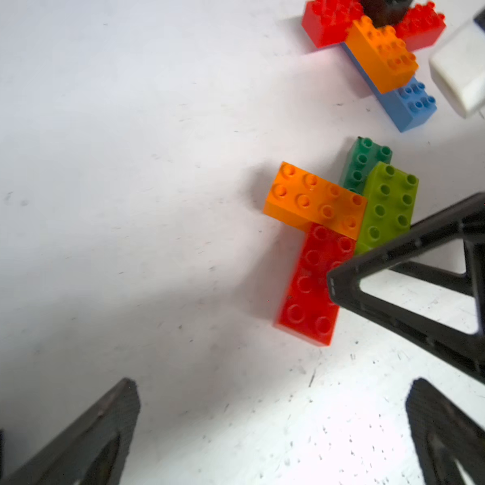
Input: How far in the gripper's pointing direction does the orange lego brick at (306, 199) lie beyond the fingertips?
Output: 107 millimeters
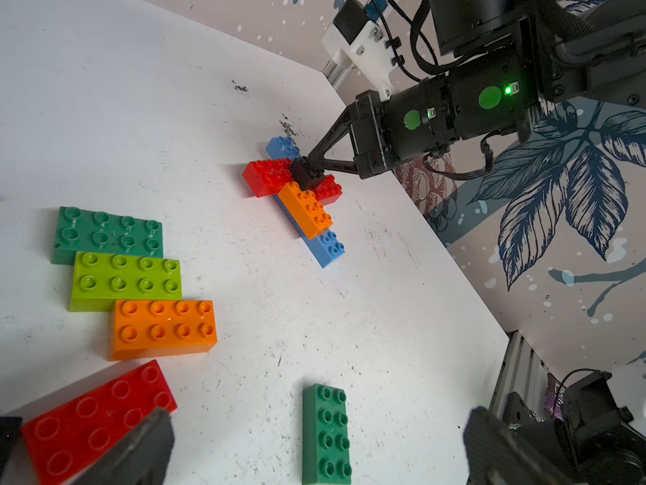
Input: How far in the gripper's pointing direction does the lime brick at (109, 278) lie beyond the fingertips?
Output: 108 millimeters
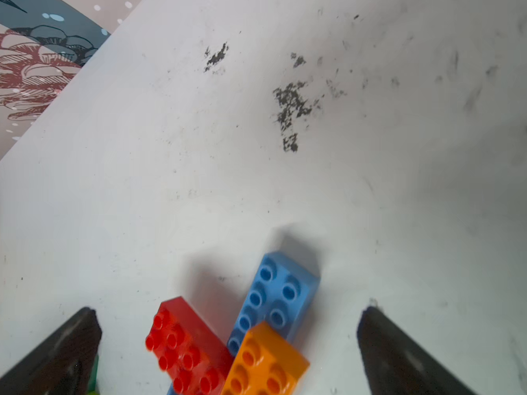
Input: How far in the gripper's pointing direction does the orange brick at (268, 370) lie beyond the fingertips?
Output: 14 millimeters
